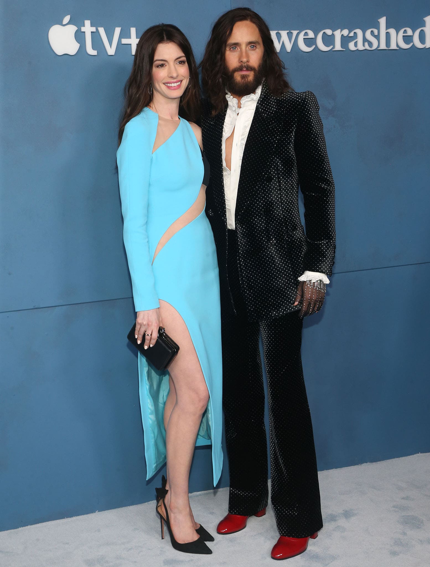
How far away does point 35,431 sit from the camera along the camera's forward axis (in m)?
2.58

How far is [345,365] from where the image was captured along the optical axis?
116 inches

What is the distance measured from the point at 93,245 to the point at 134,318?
370mm

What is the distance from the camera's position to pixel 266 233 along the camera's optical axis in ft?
7.42

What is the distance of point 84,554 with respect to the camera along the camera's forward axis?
7.81ft

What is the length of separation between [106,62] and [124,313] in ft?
3.42

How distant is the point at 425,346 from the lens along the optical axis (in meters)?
3.05

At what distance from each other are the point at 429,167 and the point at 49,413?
2089 millimetres

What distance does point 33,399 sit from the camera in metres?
2.56

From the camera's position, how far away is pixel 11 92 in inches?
91.7

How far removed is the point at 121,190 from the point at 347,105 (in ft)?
3.89

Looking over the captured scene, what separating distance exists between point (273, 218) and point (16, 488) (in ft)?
5.20

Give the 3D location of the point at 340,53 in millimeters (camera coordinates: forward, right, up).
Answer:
(2689, 559, 1028)

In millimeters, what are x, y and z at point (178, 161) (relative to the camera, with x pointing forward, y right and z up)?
(2215, -133, 448)

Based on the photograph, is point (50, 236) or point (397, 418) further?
point (397, 418)

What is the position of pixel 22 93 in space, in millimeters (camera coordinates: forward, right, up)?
(2344, -749, 740)

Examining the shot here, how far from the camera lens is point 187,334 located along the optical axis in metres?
2.30

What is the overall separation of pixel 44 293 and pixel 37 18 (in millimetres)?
1077

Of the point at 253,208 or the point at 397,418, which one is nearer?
the point at 253,208

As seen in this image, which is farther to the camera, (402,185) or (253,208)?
(402,185)

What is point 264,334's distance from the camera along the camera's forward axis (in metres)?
2.39
